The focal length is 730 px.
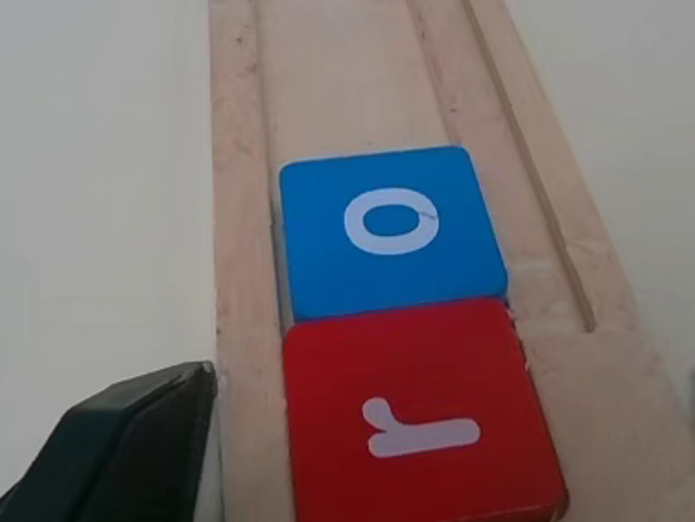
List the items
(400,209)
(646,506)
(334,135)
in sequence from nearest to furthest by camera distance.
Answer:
(646,506)
(400,209)
(334,135)

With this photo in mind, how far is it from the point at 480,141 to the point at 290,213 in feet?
0.140

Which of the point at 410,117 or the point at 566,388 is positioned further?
the point at 410,117

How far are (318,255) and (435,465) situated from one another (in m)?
0.038

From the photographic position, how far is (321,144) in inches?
5.57

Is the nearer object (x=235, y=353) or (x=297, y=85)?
(x=235, y=353)

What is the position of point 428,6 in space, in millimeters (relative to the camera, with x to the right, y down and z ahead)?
(19, -58, 168)

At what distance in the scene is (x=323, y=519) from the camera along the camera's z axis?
0.085m

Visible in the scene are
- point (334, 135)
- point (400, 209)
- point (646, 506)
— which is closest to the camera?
point (646, 506)

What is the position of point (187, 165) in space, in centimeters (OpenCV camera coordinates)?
(-3.2, -1.9, 15.2)

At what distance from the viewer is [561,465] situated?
0.303 ft

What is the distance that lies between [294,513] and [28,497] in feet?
0.112

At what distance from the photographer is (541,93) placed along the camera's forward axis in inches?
5.77

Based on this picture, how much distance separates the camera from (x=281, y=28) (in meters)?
0.167

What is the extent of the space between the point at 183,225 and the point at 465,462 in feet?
0.251

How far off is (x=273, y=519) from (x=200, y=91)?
0.106 metres

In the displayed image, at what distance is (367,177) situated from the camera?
121 millimetres

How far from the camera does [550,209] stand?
124mm

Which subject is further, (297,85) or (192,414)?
(297,85)

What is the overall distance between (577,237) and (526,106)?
0.116 feet

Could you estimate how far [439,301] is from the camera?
10.4 cm

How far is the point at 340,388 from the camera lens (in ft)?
0.315

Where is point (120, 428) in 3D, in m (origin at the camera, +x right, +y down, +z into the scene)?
(-0.023, 0.017, 0.075)
